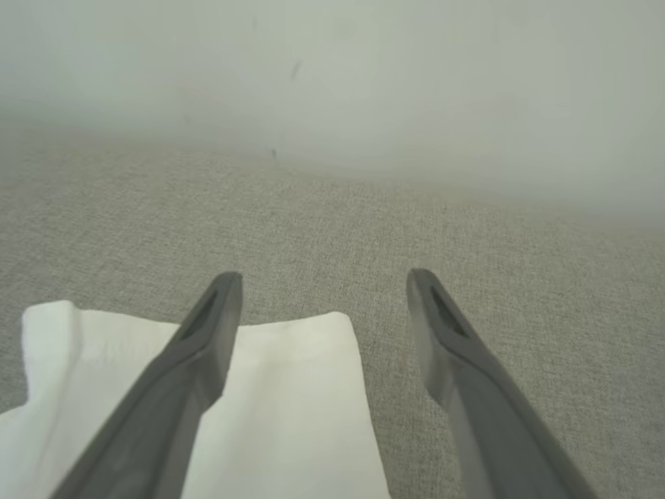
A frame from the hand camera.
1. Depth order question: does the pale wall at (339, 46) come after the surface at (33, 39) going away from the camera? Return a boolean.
False
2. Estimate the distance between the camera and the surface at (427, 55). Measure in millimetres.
335 millimeters
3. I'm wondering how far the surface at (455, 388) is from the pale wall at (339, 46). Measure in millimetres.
334 millimeters
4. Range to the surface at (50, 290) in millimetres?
184 millimeters
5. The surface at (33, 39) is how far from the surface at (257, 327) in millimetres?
430 millimeters
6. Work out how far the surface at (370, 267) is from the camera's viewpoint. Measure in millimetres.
196 millimeters
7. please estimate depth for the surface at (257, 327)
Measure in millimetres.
170 millimeters
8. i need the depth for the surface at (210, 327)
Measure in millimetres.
89 millimeters
